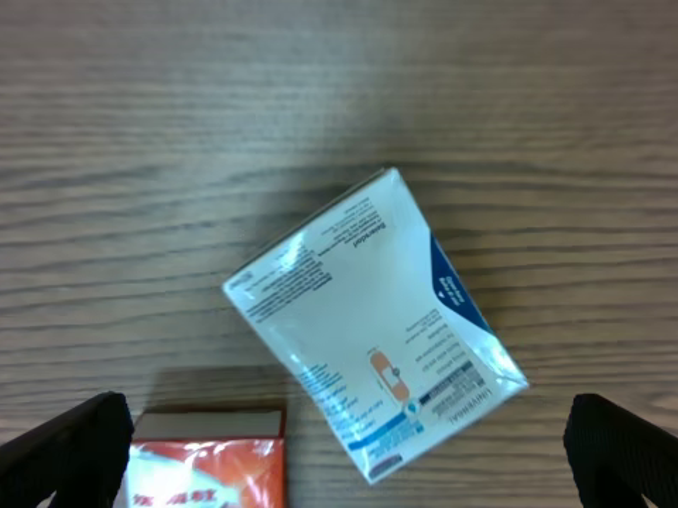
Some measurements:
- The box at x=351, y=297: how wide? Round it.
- 7 cm
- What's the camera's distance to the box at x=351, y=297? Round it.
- 18 cm
